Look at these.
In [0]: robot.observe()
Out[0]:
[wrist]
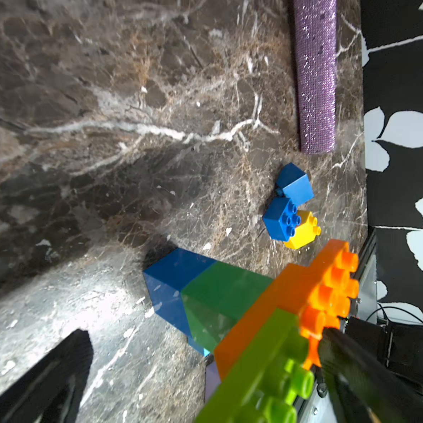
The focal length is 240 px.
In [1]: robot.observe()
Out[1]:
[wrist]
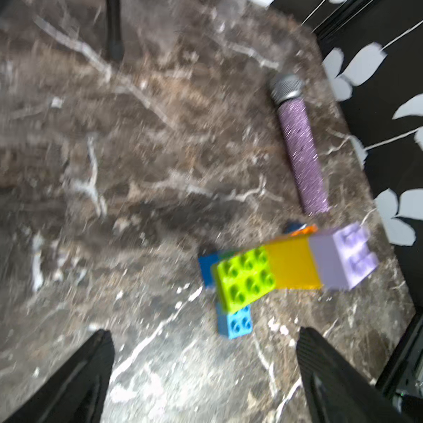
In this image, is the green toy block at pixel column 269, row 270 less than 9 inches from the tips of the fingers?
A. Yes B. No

A

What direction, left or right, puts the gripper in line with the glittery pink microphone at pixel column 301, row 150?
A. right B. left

A

